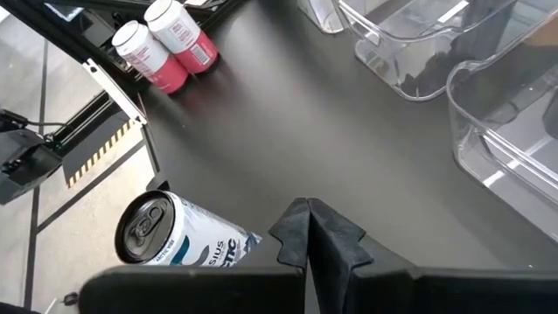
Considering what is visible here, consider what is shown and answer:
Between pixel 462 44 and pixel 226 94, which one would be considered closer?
pixel 462 44

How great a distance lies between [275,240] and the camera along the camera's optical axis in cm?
7.0

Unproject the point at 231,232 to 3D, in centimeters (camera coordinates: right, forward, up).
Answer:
(-4.2, 25.1, -6.7)

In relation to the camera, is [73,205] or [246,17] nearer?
[246,17]

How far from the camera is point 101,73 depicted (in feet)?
1.72

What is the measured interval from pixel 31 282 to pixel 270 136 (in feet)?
6.75

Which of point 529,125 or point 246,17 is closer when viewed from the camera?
point 529,125

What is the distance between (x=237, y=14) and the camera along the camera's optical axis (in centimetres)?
57.4

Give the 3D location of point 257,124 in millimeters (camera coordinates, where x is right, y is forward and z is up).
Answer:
(-31, 412, 47)

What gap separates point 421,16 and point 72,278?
6.343 ft

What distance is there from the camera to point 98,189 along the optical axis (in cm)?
178.0

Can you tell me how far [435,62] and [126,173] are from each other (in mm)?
1818

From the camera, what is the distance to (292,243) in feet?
0.22

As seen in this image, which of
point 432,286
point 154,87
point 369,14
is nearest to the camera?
point 432,286

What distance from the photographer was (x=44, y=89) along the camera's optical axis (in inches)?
109.31

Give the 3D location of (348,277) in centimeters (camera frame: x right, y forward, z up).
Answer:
(1.5, 6.0, -2.6)

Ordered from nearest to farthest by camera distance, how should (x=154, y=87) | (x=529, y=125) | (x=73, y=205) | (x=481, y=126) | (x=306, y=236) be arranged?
(x=306, y=236) → (x=481, y=126) → (x=529, y=125) → (x=154, y=87) → (x=73, y=205)

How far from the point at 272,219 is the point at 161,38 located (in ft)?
1.14

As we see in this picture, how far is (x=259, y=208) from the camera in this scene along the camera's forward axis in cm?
34.7

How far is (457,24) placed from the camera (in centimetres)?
34.7

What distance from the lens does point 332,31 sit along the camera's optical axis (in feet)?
1.42

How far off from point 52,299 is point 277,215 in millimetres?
1824

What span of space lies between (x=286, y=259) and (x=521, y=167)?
188 mm
